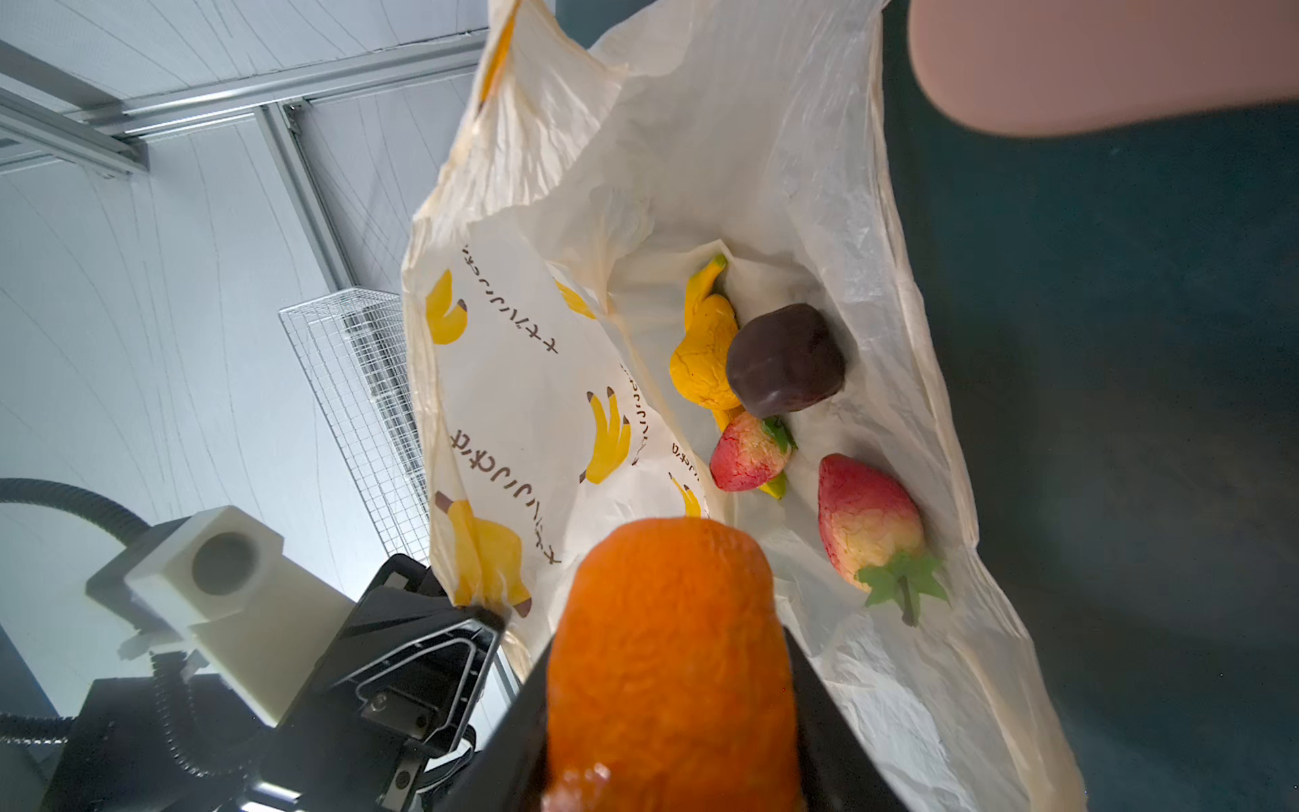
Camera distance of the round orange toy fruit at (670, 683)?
2.7 inches
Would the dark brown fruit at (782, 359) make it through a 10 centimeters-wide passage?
yes
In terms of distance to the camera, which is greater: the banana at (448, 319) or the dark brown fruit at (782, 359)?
the dark brown fruit
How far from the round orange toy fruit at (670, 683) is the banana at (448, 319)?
6.1 inches
